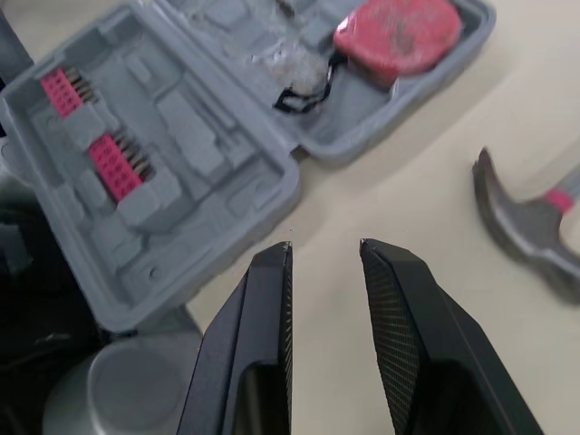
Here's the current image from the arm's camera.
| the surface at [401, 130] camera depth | 18.9 centimeters |
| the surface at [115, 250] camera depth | 19.1 centimeters |
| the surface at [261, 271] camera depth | 7.7 centimeters |
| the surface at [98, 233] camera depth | 19.4 centimeters |
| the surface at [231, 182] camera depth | 18.8 centimeters |
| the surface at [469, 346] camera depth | 6.0 centimeters |
